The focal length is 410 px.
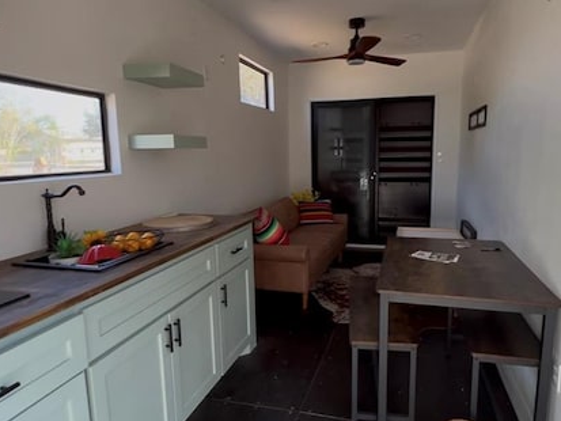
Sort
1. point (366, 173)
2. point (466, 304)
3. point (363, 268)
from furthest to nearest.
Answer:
1. point (366, 173)
2. point (363, 268)
3. point (466, 304)

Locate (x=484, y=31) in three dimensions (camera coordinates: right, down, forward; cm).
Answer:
(187, -163, 365)

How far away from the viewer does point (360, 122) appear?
5708 millimetres

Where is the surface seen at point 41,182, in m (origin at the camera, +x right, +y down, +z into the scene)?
(-1.13, -0.13, 2.00)

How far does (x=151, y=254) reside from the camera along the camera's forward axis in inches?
74.1

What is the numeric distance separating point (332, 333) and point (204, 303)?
1.32 metres

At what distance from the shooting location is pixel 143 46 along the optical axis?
270 centimetres

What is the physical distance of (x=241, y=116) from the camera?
428 centimetres

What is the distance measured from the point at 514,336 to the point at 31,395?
1905 millimetres

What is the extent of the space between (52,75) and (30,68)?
13cm

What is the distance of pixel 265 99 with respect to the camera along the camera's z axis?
17.3 ft

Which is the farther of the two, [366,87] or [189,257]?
[366,87]

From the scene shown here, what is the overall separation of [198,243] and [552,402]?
1758 millimetres

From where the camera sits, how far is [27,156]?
2025 mm

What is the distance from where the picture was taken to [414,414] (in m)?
2.07

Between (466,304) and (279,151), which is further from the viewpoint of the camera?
(279,151)

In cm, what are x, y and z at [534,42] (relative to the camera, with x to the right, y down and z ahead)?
(133, -88, 208)

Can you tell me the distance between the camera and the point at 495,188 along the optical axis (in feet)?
9.64

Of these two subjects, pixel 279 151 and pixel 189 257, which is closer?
pixel 189 257

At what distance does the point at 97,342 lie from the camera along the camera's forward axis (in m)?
1.50

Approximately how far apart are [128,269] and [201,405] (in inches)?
43.2

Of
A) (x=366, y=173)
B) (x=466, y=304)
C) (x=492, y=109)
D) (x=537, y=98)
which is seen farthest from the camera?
(x=366, y=173)

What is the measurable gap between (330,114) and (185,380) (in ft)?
15.0
